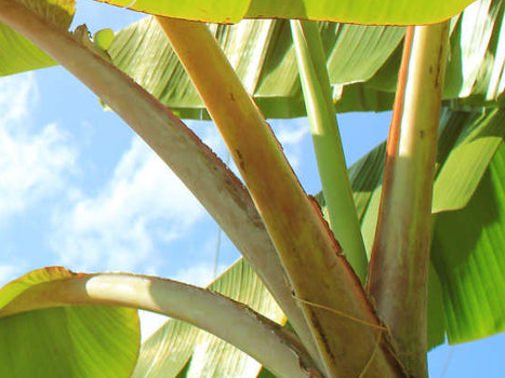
<question>what is distance of the leaf stalk at pixel (411, 198) to the camera
Measure in m. Number only.</question>
<answer>1.97</answer>
<question>What's the z-distance of the pale green stalk at pixel (328, 143) from the camera in m? Number only.</question>
<answer>2.16</answer>
<question>From where the camera sits, does point (177, 90) lie nearer than the sunlit leaf at pixel (476, 62)?</question>
<answer>No</answer>
